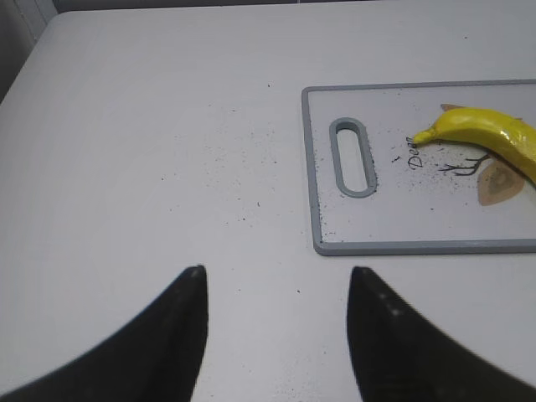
How far across, left or right, is the board located at (x=310, y=167) from the jaws in inches?
1.5 inches right.
What's the depth to the board located at (x=310, y=167) in inches?
16.8 inches.
